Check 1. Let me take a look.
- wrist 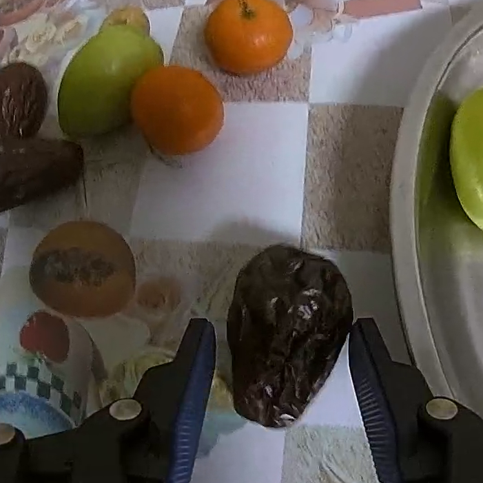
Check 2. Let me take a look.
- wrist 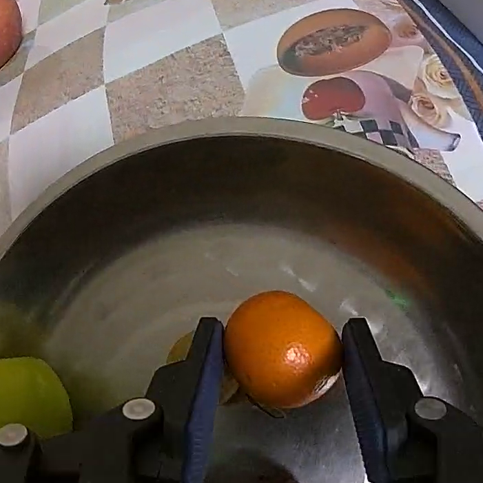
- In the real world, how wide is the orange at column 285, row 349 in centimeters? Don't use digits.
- Three centimetres
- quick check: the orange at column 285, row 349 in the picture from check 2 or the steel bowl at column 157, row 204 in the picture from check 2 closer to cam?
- The orange
